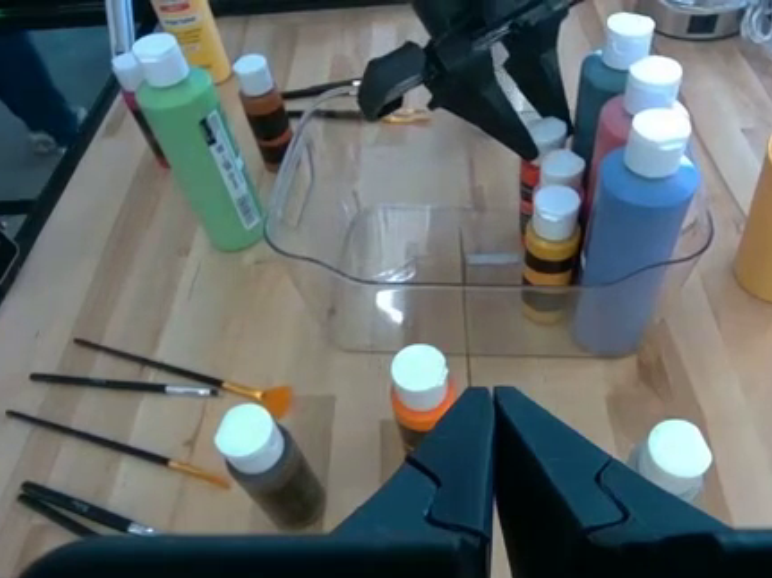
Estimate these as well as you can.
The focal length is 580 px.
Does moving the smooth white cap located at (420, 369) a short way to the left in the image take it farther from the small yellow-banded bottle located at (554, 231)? Yes.
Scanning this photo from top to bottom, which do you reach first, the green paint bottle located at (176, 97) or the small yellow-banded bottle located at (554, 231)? The green paint bottle.
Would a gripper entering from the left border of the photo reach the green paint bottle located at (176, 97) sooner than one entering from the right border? Yes.
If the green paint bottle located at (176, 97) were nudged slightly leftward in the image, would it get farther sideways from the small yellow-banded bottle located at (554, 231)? Yes.
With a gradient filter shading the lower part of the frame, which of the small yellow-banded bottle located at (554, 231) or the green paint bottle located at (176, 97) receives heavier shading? The small yellow-banded bottle.
